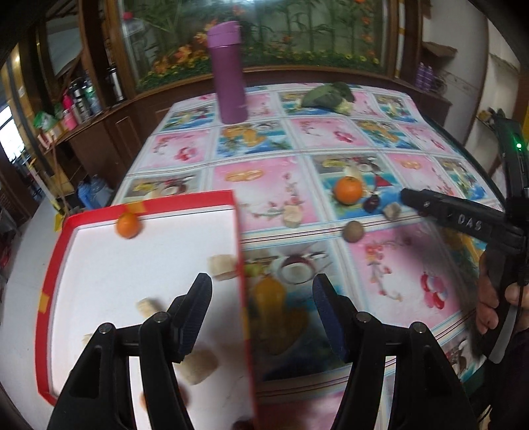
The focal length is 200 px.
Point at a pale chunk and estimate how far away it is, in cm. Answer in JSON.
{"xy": [222, 266], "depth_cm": 16.8}
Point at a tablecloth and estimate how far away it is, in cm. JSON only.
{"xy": [380, 265], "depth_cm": 18.2}
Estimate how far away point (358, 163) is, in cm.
28.5
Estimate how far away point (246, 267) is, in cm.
19.5
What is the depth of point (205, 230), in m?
0.22
